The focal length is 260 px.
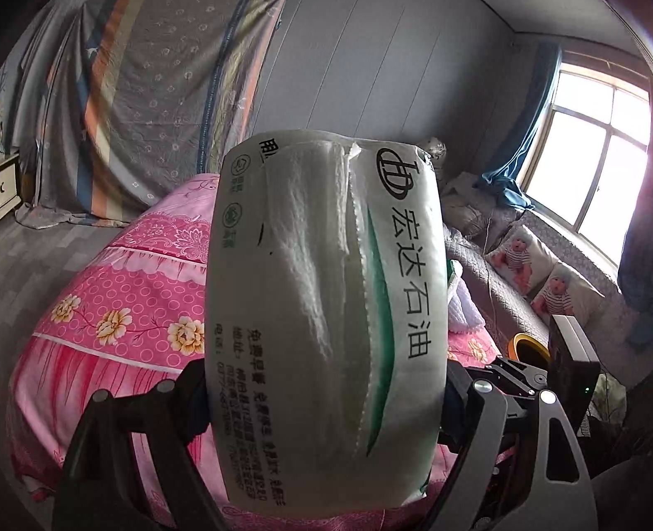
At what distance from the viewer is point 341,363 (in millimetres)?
76

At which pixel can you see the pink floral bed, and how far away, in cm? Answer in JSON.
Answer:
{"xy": [119, 328], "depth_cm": 19.8}

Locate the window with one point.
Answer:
(595, 141)

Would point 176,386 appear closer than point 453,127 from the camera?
Yes

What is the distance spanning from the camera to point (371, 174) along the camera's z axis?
0.090m

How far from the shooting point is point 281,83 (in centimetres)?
153.6

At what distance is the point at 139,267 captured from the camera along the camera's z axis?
0.280m

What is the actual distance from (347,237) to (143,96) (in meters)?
1.646

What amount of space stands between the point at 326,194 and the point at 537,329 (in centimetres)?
128.7

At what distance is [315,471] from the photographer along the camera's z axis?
0.067m

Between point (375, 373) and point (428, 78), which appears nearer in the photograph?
point (375, 373)

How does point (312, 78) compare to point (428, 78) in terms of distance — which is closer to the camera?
point (312, 78)

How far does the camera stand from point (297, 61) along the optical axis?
1452 mm

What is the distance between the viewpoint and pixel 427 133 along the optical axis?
201.4 cm

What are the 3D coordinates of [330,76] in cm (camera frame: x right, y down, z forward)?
(3.3, -146.1, 157.9)

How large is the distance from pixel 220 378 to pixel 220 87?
1511 millimetres

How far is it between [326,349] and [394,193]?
60mm

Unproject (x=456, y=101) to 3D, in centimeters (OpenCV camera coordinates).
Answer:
(125.4, -158.3, 184.9)

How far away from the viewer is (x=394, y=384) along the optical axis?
76 mm
